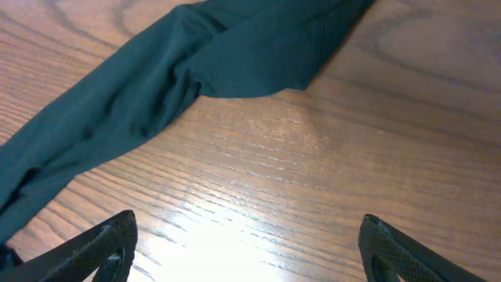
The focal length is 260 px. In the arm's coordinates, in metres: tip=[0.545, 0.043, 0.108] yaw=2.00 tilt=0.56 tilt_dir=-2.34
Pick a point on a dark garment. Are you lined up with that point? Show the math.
Dark garment: at (228, 48)
Where the gripper would land: (280, 196)
Gap right in the picture ≈ -0.041 m
Gap up in the picture ≈ 0.123 m
Picture right, in the arm's axes = (cos(yaw), sin(yaw)) = (cos(2.00), sin(2.00)) = (-0.416, 0.909)
Picture up, in the arm's axes = (-sin(yaw), cos(yaw)) = (-0.909, -0.416)
Move = gap right × picture right + gap up × picture up = -0.041 × (-0.416, 0.909) + 0.123 × (-0.909, -0.416) = (-0.095, -0.088) m
New position = tip + move = (0.545, 0.043) + (-0.095, -0.088) = (0.450, -0.045) m
Length of the move = √((-0.095)² + (-0.088)²) = 0.129 m
Lined up (within 0.02 m)? 0.129 ≥ 0.02, so no
